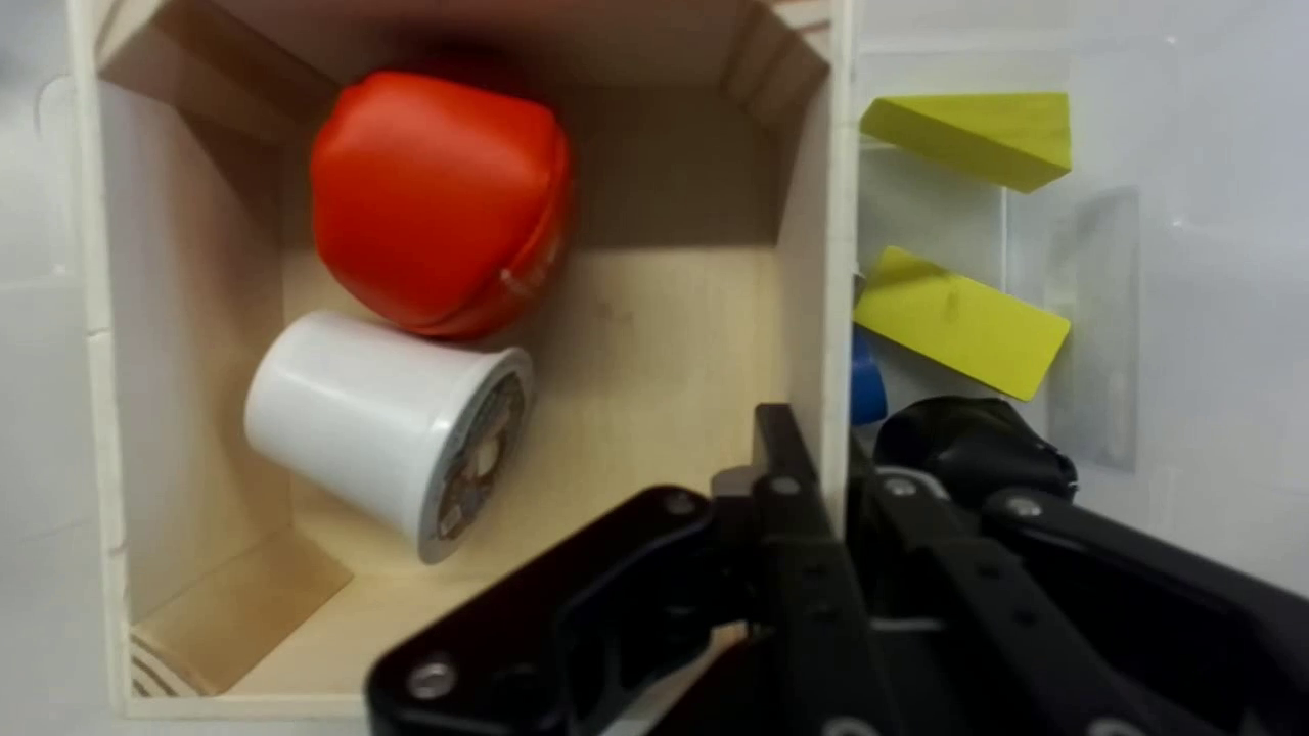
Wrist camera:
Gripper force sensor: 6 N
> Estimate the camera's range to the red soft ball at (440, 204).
It's 0.132 m away.
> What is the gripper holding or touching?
Its jaws are around the side wall of the wooden box.
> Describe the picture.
A black gripper is at the side of an open wooden box holding a red soft ball and a white pod cup, with yellow blocks and other items outside it.
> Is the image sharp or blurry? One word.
Blurry
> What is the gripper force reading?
6 N
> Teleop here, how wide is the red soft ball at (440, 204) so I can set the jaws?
I'd say 0.046 m.
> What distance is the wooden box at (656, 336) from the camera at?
Close to 0.178 m.
